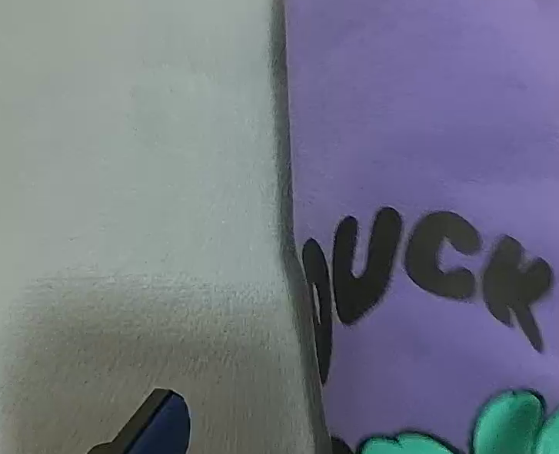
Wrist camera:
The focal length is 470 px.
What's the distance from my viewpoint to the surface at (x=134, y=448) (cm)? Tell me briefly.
Depth: 9 cm.

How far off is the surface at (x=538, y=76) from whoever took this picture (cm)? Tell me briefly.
Roughly 15 cm.

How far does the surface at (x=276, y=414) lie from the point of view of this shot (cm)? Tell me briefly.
The depth is 17 cm.

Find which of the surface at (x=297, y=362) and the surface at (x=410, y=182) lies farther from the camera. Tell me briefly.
That would be the surface at (x=297, y=362).

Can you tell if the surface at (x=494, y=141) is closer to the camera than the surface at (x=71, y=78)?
yes

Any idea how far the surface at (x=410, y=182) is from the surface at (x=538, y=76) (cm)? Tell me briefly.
Close to 7 cm.

